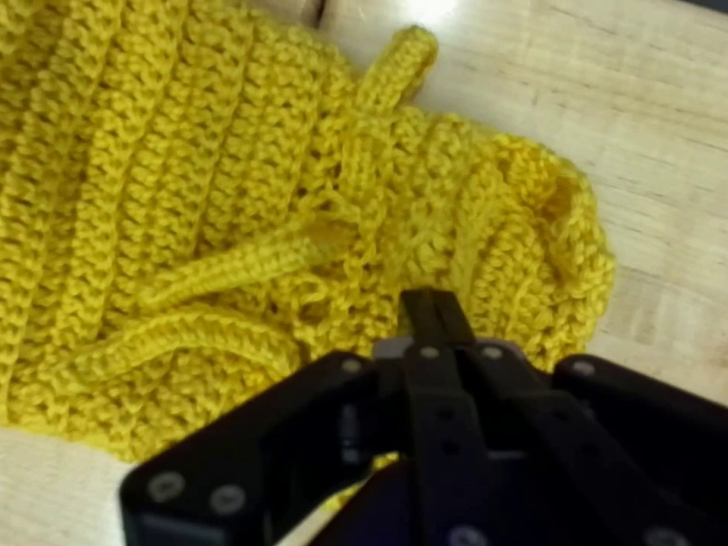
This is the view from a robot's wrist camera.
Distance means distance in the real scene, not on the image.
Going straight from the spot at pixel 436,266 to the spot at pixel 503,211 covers 31 mm.
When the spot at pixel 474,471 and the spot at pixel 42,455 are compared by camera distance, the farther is the spot at pixel 42,455.
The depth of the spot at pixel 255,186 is 185 mm.
